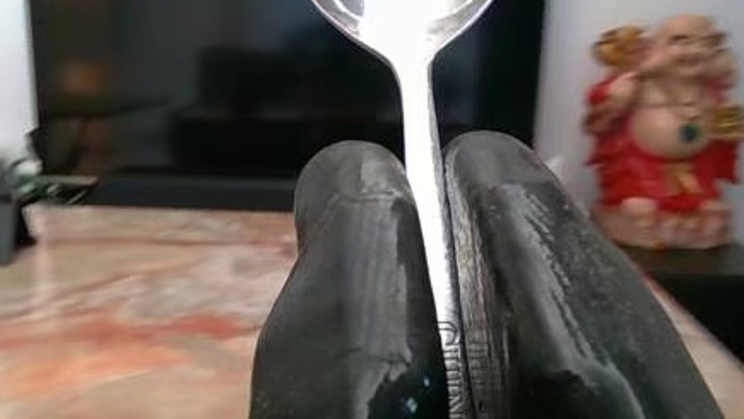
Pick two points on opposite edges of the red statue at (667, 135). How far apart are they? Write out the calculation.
Real size ≈ 43.3 cm
Endpoints: (667, 21), (667, 245)
Size in the image = 245 - 21 = 224 px
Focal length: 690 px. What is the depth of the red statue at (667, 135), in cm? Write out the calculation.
Depth = focal length * real size / size in the image = 690 * 43.3 / 224 = 133.4 cm
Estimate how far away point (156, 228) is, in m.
0.858
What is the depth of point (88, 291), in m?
0.639
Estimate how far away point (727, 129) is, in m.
1.318
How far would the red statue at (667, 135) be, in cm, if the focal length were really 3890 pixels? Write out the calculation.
Depth = focal length * real size / size in the image = 3890 * 43.3 / 224 = 752.0 cm
